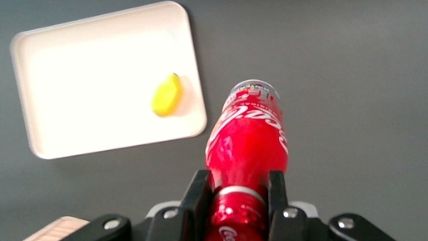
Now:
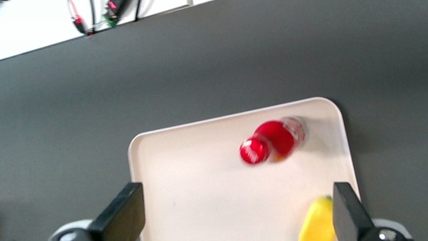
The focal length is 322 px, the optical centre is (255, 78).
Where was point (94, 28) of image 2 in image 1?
out of view
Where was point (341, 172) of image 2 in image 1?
[186, 56]
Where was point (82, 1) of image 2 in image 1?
out of view
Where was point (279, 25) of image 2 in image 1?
out of view
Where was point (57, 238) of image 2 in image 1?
on the gripper
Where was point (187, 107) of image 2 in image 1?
[66, 10]
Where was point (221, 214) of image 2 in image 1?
[95, 94]
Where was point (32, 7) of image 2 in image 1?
out of view
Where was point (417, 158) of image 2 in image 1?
[237, 46]
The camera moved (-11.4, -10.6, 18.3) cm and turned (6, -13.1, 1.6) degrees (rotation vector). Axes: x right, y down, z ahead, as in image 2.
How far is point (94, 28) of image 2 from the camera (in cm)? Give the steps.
Same point in image 1: out of view, so can't triangulate
Depth by eye ≈ 60.9 cm
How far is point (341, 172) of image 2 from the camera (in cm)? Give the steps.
Same point in image 1: (186, 56)
Lens distortion: small
With the camera's turn undone = (186, 56) rotated by (-6, 13.1, -1.6) degrees = (261, 91)
Shift in y = 91 - 172 = -81 px
Pixels from centre = 91 - 78 = 13 px
Depth = (focal length · move down - pixels from centre · move ahead) / shift = (322 · (-10.6) - 13 · 18.3) / (-81) = (-3413.2 - 237.9) / (-81) = -3651.1 / (-81) = 45.1 cm
